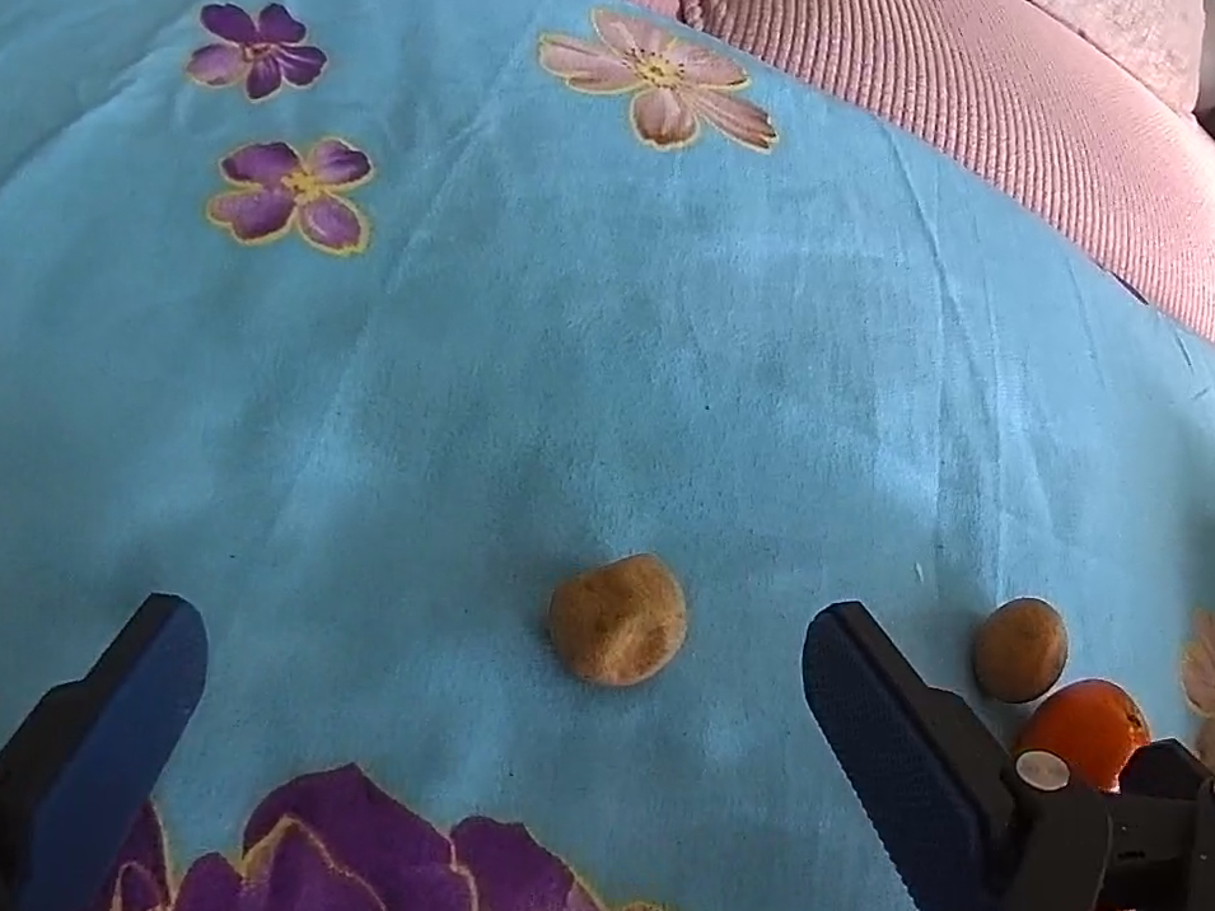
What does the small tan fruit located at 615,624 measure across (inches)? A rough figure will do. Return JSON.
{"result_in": 1}
